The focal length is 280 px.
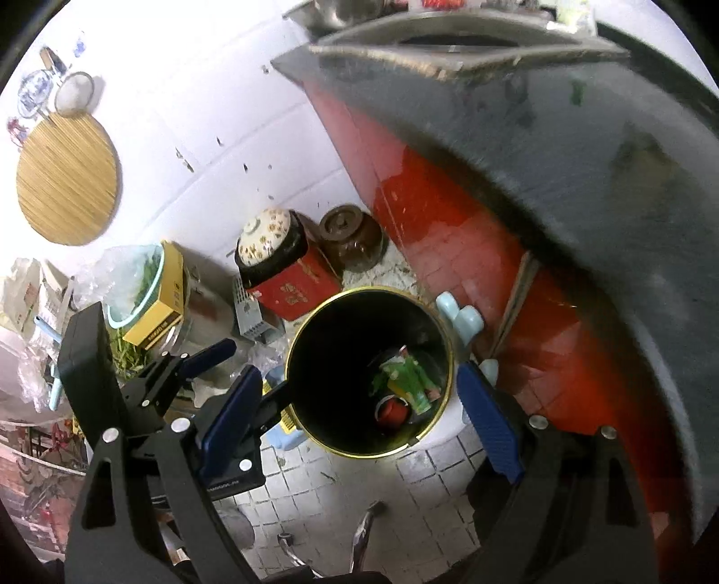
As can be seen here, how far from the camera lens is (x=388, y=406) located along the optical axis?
512 millimetres

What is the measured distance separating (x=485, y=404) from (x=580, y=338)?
12.7cm

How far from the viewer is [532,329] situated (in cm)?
22.6

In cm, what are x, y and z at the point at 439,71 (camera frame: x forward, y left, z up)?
(15.6, -6.2, 17.5)

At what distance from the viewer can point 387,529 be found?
60.5 centimetres

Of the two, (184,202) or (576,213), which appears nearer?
(576,213)

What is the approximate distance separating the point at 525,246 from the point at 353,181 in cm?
87.3

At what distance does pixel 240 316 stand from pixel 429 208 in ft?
2.744

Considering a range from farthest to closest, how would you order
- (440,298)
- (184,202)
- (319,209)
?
(319,209) > (184,202) > (440,298)

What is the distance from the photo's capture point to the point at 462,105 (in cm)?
13.1

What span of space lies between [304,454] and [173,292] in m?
0.671

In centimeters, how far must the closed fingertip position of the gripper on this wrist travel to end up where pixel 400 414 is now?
42.3

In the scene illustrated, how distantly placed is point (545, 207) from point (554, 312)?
0.410ft

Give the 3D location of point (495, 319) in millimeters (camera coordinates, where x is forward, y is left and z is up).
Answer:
(324, -173, -32)

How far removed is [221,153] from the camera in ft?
2.249

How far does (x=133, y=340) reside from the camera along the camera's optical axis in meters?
0.656

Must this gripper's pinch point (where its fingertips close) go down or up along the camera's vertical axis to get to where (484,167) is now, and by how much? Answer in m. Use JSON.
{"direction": "up", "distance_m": 0.094}

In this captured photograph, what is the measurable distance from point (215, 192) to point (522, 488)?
3.195ft

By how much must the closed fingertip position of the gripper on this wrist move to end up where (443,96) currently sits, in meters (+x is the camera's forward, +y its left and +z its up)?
(0.013, -0.054, 0.169)

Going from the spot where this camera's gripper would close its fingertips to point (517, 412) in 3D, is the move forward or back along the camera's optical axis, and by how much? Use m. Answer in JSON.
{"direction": "back", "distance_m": 0.053}

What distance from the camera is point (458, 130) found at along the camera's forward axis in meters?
0.121

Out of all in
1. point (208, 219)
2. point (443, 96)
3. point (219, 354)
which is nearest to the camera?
point (443, 96)

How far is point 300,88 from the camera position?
2.045 ft

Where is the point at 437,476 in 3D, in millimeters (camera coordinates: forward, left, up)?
(647, -220, -524)

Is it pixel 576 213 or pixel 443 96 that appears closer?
pixel 576 213

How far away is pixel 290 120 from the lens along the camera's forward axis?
698 mm

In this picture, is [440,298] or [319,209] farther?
[319,209]
